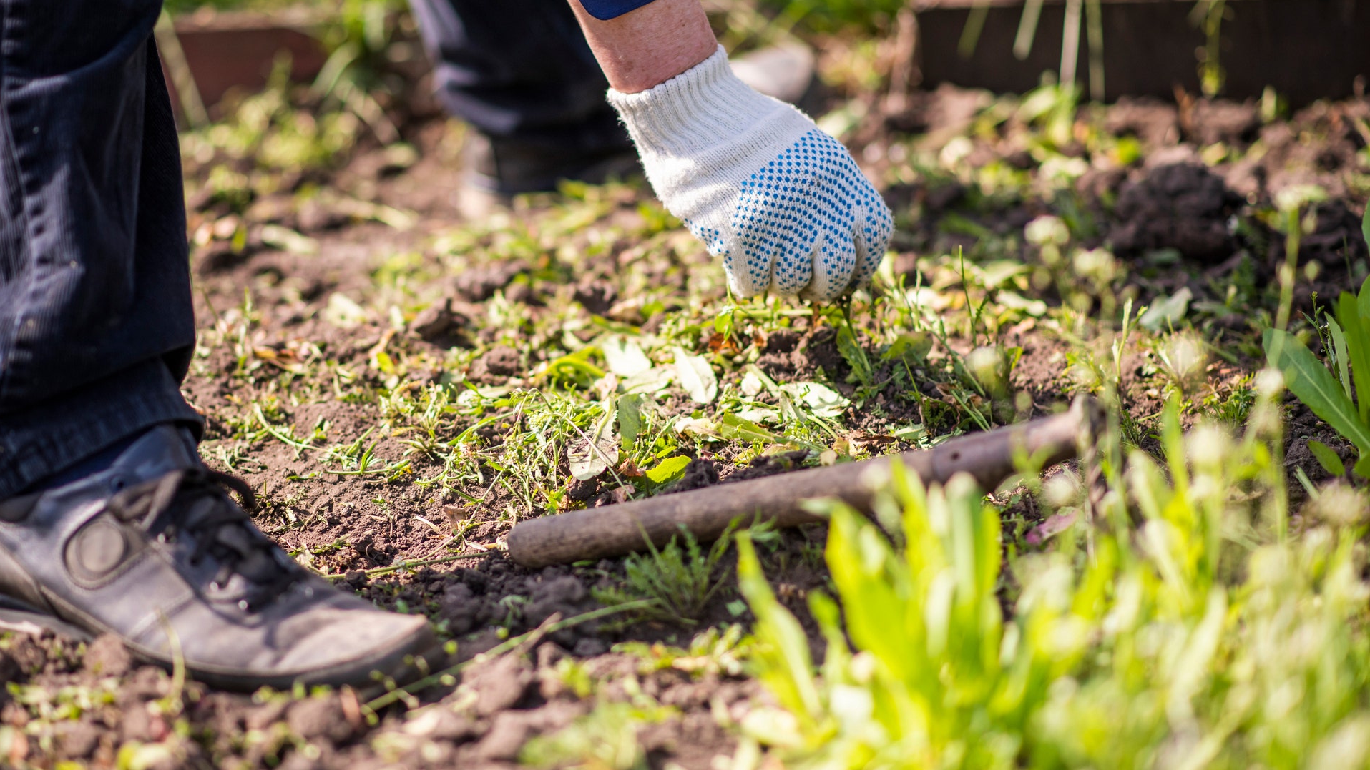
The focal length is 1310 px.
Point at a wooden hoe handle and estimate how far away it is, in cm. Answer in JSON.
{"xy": [790, 493], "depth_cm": 69.1}
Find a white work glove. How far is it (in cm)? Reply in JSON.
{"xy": [756, 184], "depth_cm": 79.2}
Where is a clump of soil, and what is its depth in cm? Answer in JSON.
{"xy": [1176, 214], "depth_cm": 102.5}
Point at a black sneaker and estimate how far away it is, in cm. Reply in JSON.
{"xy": [168, 580], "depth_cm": 67.6}
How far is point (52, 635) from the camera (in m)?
0.703
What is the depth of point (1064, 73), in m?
1.317
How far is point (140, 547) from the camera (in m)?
0.683
